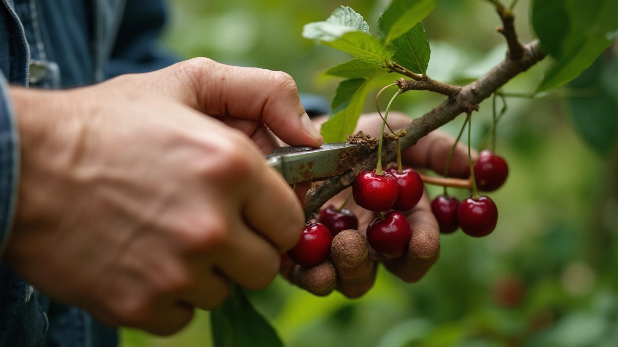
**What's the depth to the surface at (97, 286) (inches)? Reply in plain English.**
The surface at (97, 286) sits 10.1 in from the camera.

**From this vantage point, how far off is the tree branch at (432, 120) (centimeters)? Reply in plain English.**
In camera coordinates, the tree branch at (432, 120) has a depth of 33.4 cm.

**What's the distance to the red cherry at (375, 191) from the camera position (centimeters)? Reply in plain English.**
The estimated depth of the red cherry at (375, 191) from the camera is 31.0 cm.

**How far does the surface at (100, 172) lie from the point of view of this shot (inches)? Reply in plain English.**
Along the camera's viewing axis, the surface at (100, 172) is 10.0 in out.

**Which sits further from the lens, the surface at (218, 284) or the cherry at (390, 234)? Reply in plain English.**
Of the pair the cherry at (390, 234) and the surface at (218, 284), the one farther out is the cherry at (390, 234).

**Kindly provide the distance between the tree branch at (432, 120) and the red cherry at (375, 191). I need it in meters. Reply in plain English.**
The segment joining the tree branch at (432, 120) and the red cherry at (375, 191) has a length of 0.053 m.

